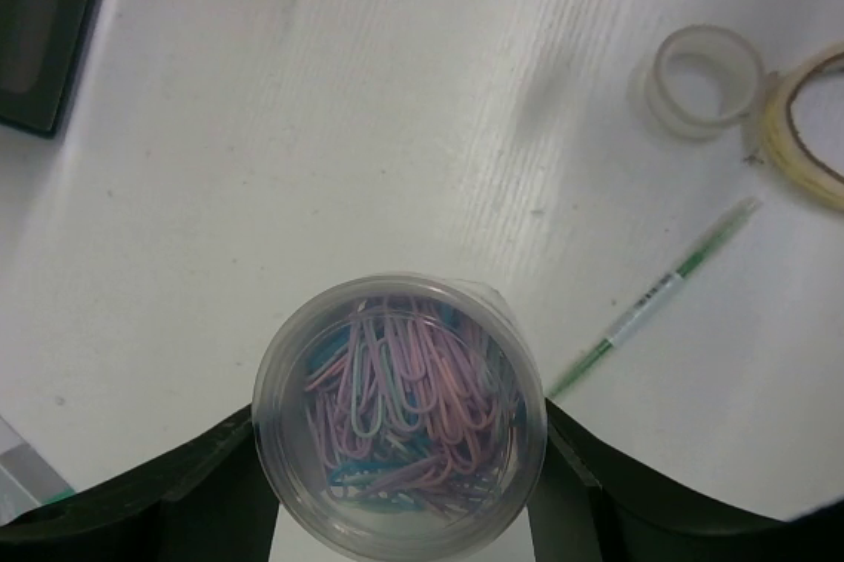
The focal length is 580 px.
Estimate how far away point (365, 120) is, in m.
0.32
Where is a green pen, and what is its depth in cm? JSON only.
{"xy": [736, 218], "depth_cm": 29.0}
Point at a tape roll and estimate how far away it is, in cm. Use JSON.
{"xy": [720, 48], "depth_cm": 28.3}
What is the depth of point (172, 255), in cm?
33.9
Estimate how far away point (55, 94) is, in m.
0.33
